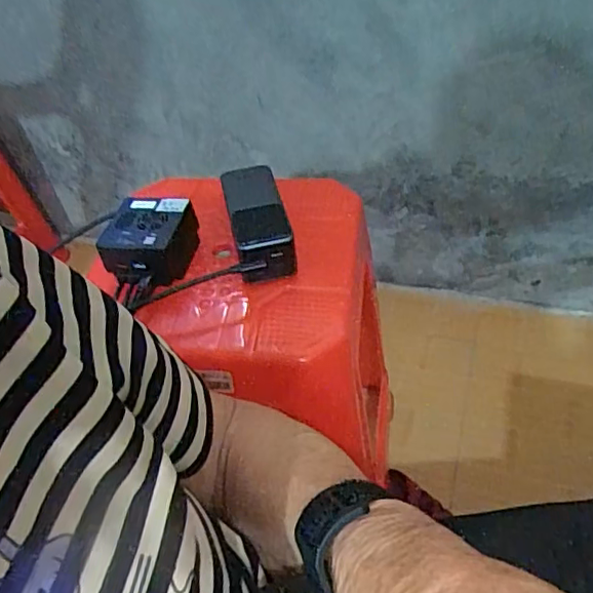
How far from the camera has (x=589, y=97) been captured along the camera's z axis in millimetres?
868

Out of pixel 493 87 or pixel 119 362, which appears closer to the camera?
pixel 119 362

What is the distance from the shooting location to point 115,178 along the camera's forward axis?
4.252 ft

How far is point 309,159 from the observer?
3.717 feet

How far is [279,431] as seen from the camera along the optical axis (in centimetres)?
34.0

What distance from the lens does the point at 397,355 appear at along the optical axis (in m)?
1.101

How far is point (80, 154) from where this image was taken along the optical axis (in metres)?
1.288

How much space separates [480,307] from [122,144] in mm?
818

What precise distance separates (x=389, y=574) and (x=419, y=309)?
0.995 metres

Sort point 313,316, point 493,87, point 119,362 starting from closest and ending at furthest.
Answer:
point 119,362 → point 313,316 → point 493,87

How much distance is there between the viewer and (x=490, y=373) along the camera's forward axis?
1076mm

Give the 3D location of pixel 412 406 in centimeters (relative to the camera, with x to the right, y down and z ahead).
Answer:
(20.3, 19.2, 102.5)

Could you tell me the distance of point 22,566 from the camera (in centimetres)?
19.9

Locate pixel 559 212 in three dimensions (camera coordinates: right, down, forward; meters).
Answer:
(0.454, -0.144, 1.014)

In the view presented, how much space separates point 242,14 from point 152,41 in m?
0.193

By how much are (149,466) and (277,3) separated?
3.004ft

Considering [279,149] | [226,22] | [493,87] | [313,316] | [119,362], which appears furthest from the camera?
[279,149]

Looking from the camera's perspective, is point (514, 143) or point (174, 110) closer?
point (514, 143)

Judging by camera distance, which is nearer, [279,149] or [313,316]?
[313,316]

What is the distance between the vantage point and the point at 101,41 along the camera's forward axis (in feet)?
3.701

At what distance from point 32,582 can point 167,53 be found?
41.75 inches

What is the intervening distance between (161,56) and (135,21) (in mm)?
74

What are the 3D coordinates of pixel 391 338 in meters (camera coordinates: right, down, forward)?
(0.183, 0.080, 1.132)
